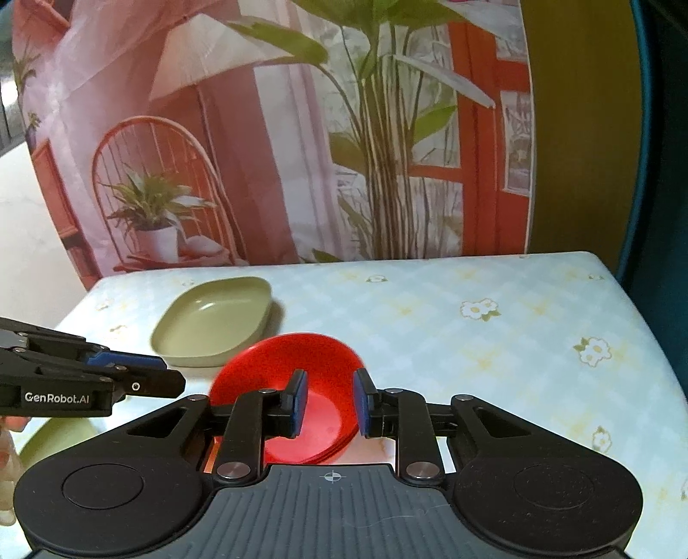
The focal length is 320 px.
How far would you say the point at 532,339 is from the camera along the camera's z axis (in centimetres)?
27.5

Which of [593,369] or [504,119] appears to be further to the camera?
[504,119]

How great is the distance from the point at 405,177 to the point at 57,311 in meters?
1.259

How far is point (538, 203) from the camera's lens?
38.7 centimetres

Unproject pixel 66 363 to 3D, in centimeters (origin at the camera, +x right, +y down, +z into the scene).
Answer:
(-14.0, 3.4, 12.6)

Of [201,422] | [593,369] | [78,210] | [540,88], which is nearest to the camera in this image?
[201,422]

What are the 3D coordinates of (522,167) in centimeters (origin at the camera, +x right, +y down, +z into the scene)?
(27.1, -18.7, 36.5)

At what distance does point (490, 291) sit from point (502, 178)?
0.572 feet

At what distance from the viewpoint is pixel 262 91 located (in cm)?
40.5

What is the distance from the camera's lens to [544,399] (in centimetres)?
21.8

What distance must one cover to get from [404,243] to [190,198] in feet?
1.335

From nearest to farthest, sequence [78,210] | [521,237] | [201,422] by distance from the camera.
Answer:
[201,422]
[521,237]
[78,210]

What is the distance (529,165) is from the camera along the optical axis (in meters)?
0.360

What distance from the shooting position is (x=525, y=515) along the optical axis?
0.038 m

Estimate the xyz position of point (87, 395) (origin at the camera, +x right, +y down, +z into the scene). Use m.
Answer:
(-0.123, 0.048, 0.124)

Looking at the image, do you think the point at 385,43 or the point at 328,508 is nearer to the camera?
the point at 328,508

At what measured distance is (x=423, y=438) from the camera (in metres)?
0.068

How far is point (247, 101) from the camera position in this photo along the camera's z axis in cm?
41.9

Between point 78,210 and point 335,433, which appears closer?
point 335,433

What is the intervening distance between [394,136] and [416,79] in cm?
9.0

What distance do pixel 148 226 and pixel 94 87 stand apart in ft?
1.198

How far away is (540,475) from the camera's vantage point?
47mm

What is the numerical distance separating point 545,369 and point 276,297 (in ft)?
1.081
